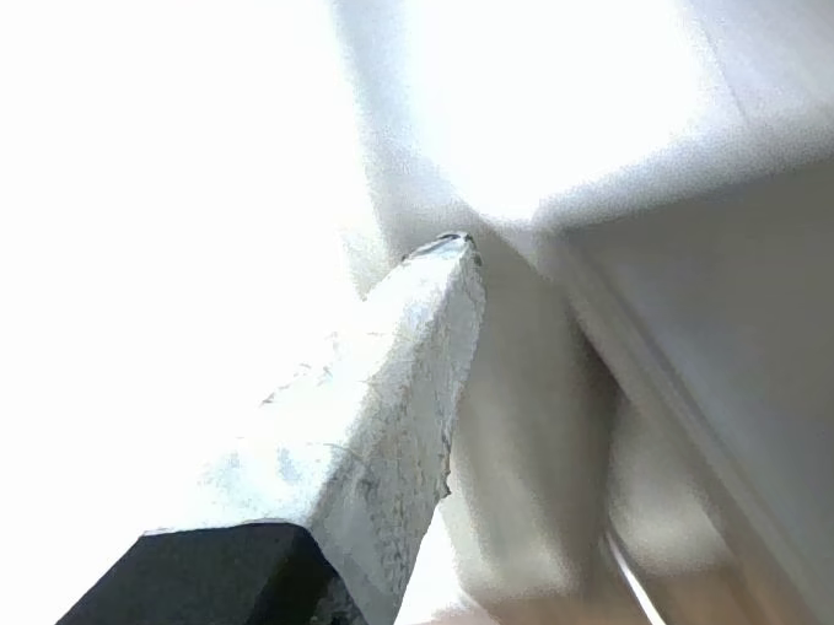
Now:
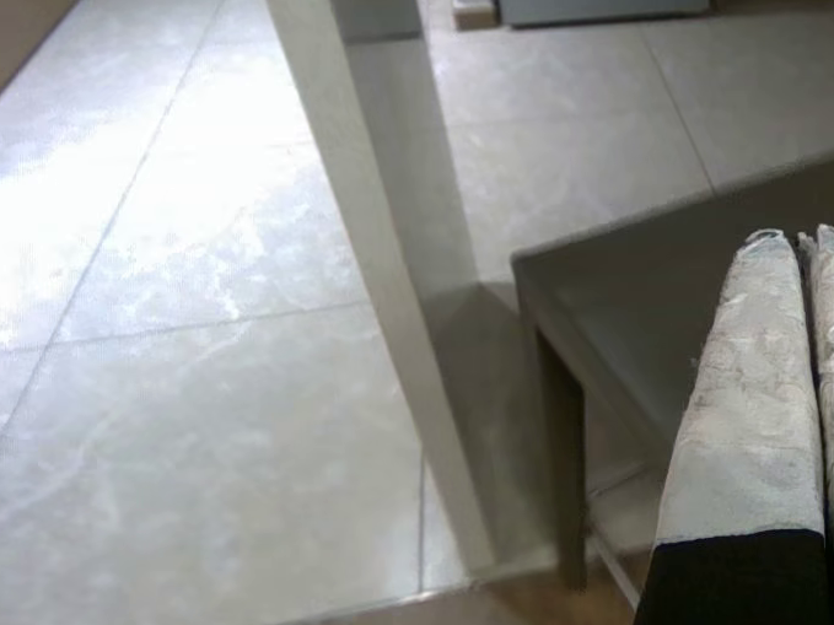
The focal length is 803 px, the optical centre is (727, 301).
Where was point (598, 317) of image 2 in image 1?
[677, 328]
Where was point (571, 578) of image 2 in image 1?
[579, 603]
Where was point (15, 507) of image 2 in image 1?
out of view
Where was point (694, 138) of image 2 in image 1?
[727, 61]
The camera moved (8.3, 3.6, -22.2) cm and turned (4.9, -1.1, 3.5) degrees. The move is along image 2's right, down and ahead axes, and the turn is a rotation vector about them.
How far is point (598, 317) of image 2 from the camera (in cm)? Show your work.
Match in image 1: (677, 328)
Lens distortion: small
Without the rotation = (677, 328) rotated by (-4.9, 1.1, -3.5) degrees = (696, 400)
Disparity in x = 696 - 598 = 98 px
Pixels from centre = 696 - 727 = -31 px
Depth = (focal length · move right - pixels from centre · move ahead) / disparity = (803 · 8.3 - (-31) · (-22.2)) / 98 = (6664.9 - 688.2) / 98 = 5976.7 / 98 = 61.0 cm
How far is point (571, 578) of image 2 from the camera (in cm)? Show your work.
Match in image 1: (579, 603)
Lens distortion: small
Without the rotation = (579, 603) rotated by (-4.9, 1.1, -3.5) degrees = (611, 691)
Disparity in y = 691 - 578 = 113 px
Pixels from centre = 691 - 301 = 390 px
Depth = (focal length · move down - pixels from centre · move ahead) / disparity = (803 · 3.6 - 390 · (-22.2)) / 113 = (2890.8 - (-8658)) / 113 = 11548.8 / 113 = 102.2 cm
